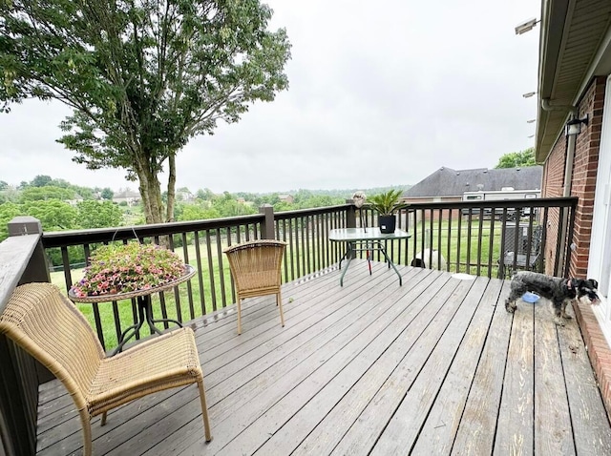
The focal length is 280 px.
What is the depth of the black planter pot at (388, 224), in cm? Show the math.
Edges: (387, 214), (387, 233)
True size ≈ 25.6 cm
Apparent size = 233 − 214 = 19 px
Distance from the camera = focal length × true size / apparent size = 280 × 25.6 / 19 = 377.3 cm
